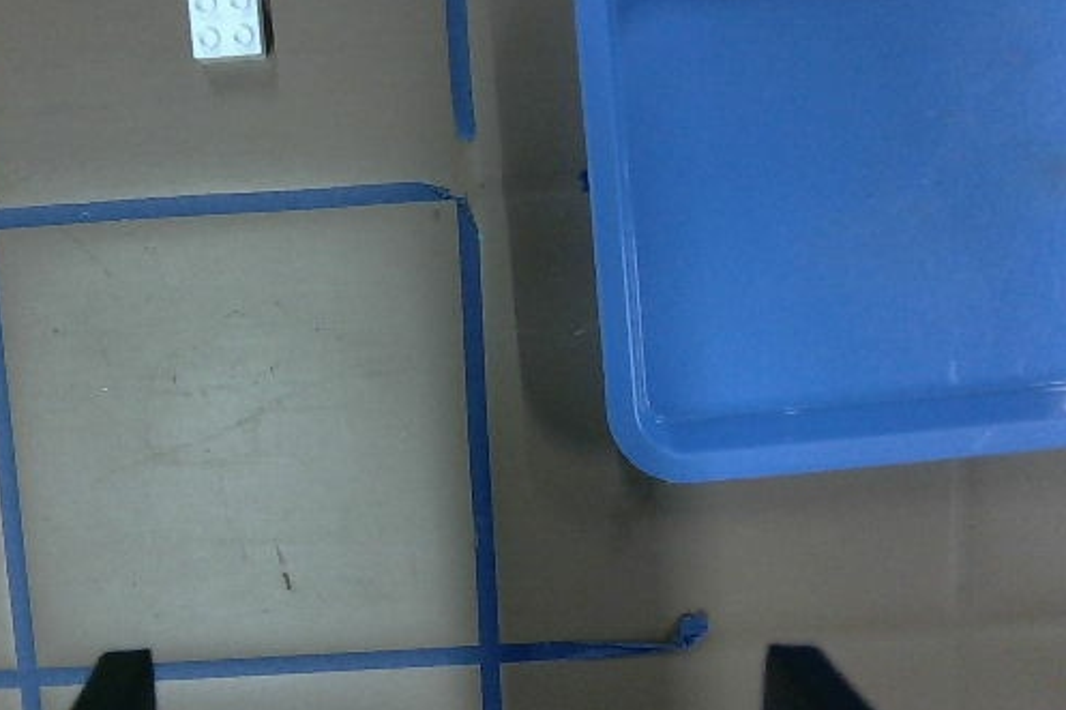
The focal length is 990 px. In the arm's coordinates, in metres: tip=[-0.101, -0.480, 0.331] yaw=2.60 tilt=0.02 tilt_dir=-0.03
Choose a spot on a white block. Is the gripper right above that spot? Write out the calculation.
White block: pixel (226, 13)
Spot straight below the gripper: (423, 338)
Error right in the image ≈ -0.092 m
Error up in the image ≈ 0.157 m
Image right, in the arm's axes = (cos(yaw), sin(yaw)) = (cos(2.60), sin(2.60)) = (-0.857, 0.516)
Image up, in the arm's axes = (-sin(yaw), cos(yaw)) = (-0.516, -0.857)
Move = error right · image right + error up · image up = -0.092 · (-0.857, 0.516) + 0.157 · (-0.516, -0.857) = (-0.002, -0.182) m
New position = tip + move = (-0.101, -0.480) + (-0.002, -0.182) = (-0.103, -0.662) m
Distance to move = √((-0.002)² + (-0.182)²) = 0.182 m
Lined up (within 0.02 m)? 0.182 ≥ 0.02, so no
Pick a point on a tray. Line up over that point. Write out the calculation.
Tray: pixel (826, 67)
Spot straight below the gripper: (423, 338)
Error right in the image ≈ 0.194 m
Error up in the image ≈ 0.131 m
Image right, in the arm's axes = (cos(yaw), sin(yaw)) = (cos(2.60), sin(2.60)) = (-0.857, 0.516)
Image up, in the arm's axes = (-sin(yaw), cos(yaw)) = (-0.516, -0.857)
Move = error right · image right + error up · image up = 0.194 · (-0.857, 0.516) + 0.131 · (-0.516, -0.857) = (-0.234, -0.012) m
New position = tip + move = (-0.101, -0.480) + (-0.234, -0.012) = (-0.335, -0.492) m
Distance to move = √((-0.234)² + (-0.012)²) = 0.234 m
Lined up already (within 0.02 m)? 0.234 ≥ 0.02, so no
